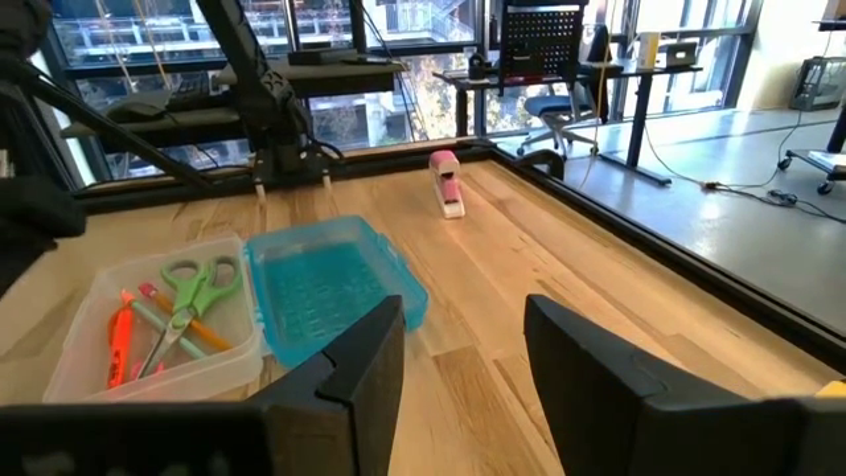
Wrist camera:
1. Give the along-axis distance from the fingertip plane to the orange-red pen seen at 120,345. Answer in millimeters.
210 mm
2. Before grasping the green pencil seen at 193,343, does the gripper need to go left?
Yes
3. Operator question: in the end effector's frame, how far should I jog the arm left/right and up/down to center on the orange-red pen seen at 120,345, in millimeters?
270 mm left, 154 mm down
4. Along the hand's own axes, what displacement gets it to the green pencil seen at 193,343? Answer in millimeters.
209 mm left, 153 mm down, 213 mm forward
